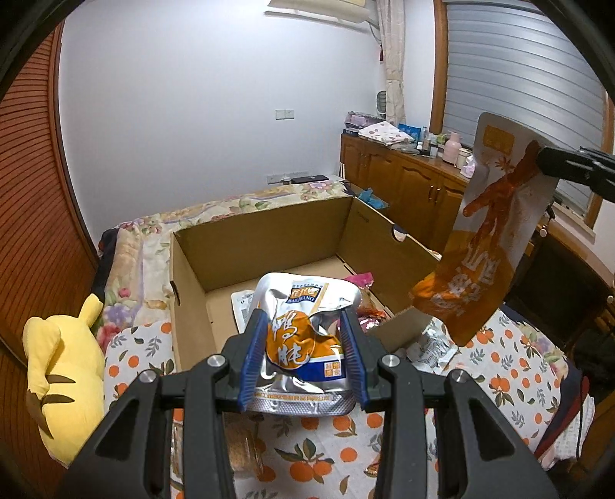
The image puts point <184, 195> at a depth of 1.8m.
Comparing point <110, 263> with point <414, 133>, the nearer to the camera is point <110, 263>.
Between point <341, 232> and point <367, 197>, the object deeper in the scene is point <367, 197>.
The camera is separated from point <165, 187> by 1.7m.
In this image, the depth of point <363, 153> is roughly 1.9m.
